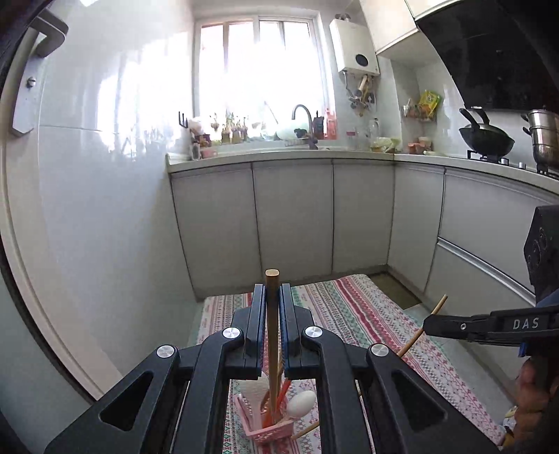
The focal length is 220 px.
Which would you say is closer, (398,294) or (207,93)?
(398,294)

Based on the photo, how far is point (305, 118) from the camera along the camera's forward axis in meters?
1.284

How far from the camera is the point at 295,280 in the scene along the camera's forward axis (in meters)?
1.197

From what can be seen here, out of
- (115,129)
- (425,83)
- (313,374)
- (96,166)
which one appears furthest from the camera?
(425,83)

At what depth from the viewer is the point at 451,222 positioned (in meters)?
0.698

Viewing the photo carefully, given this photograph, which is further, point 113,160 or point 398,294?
point 398,294

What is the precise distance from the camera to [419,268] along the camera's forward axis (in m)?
0.948

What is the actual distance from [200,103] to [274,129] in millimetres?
636

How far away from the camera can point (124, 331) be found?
41.9cm

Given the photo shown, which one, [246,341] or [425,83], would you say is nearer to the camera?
[246,341]

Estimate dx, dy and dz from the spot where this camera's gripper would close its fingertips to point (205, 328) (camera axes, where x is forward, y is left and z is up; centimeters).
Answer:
(41.6, 19.2, -22.7)

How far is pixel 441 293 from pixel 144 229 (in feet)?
4.268

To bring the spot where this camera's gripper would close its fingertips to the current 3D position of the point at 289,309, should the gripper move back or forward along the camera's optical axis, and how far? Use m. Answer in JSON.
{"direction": "back", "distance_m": 0.037}

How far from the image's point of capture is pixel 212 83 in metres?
1.348

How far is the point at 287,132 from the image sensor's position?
51.30 inches

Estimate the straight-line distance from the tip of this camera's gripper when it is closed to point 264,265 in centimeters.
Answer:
101.4

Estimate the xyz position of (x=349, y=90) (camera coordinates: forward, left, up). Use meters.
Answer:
(1.335, -0.600, 1.147)

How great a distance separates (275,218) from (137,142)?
28.28 inches

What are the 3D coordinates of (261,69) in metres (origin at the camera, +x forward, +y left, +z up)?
(1.360, 0.100, 1.355)

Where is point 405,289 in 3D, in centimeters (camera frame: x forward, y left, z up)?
(110.8, -80.8, -32.8)

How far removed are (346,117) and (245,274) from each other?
4.529ft

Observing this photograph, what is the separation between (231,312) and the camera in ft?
2.005

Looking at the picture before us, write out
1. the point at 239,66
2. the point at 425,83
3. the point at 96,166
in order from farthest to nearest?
the point at 239,66
the point at 425,83
the point at 96,166

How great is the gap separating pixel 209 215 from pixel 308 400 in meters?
0.925

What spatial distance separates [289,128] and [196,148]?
2.036 ft

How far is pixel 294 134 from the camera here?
1.308 metres

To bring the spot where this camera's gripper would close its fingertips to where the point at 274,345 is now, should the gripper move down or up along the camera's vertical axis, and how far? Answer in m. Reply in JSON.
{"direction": "down", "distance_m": 0.034}
